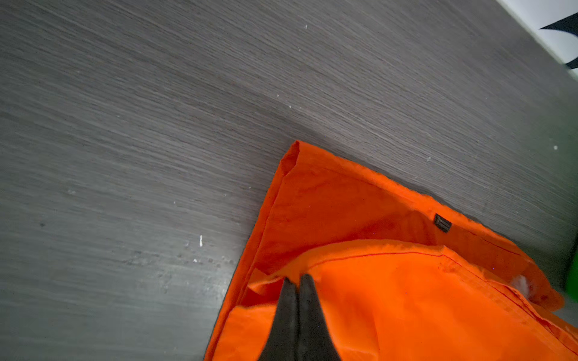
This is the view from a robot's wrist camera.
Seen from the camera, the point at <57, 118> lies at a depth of 150 millimeters.
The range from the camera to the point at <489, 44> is 266 millimeters.
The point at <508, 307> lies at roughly 210 millimeters from the camera.
